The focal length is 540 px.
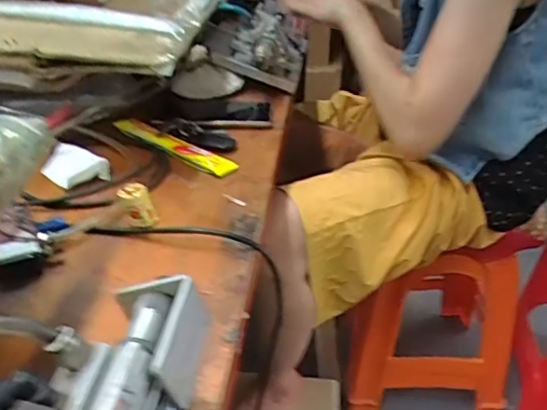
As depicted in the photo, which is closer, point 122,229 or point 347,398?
point 122,229

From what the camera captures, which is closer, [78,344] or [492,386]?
[78,344]

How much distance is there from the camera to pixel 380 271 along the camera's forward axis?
798 millimetres

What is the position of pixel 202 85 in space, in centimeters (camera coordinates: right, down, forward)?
(-10.9, -18.4, 83.1)

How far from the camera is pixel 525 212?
86.8 cm

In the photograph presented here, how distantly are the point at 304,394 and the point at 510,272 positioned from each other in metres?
0.455

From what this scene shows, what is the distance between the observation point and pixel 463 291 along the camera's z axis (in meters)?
1.361

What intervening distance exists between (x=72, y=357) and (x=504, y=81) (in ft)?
2.113

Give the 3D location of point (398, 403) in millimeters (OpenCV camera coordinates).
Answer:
(268, 425, 1165)

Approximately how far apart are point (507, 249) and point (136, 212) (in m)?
0.718

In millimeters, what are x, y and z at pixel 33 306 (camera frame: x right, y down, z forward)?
(-196, 83, 443)

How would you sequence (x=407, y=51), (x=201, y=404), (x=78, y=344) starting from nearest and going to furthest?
(x=78, y=344)
(x=201, y=404)
(x=407, y=51)

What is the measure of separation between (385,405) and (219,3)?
0.878m

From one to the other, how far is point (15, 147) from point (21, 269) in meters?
0.160

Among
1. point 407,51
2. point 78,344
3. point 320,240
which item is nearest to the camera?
point 78,344

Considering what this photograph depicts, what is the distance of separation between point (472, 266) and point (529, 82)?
39.9 cm

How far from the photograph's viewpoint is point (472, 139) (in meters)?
0.784

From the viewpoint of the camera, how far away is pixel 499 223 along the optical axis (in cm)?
88.6

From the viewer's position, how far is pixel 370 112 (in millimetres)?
977

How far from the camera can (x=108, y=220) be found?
1.748 ft

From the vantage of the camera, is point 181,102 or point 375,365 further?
point 375,365

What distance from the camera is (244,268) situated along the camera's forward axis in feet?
1.590

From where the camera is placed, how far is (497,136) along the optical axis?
777 millimetres
